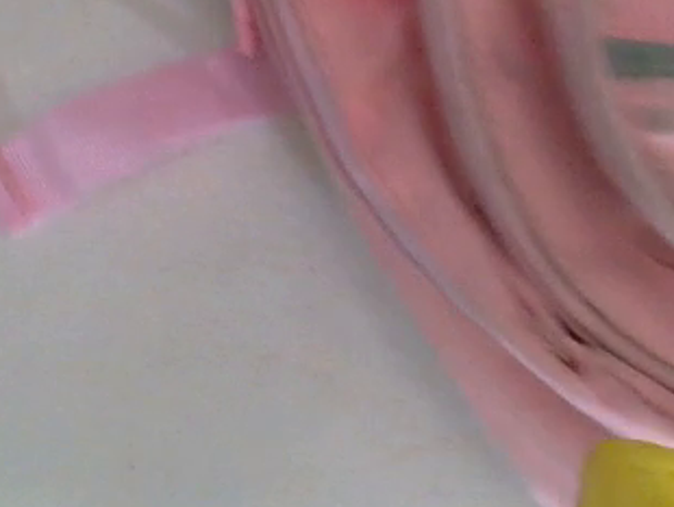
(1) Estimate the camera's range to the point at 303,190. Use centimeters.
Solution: About 26 centimeters.
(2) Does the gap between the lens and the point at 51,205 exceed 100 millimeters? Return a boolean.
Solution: true
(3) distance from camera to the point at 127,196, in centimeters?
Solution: 25 centimeters or so.
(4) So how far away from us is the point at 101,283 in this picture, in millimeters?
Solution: Estimated at 250 millimeters.
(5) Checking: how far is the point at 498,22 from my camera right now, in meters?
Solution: Close to 0.21 meters.
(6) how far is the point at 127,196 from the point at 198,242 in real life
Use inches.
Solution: About 1 inch apart.
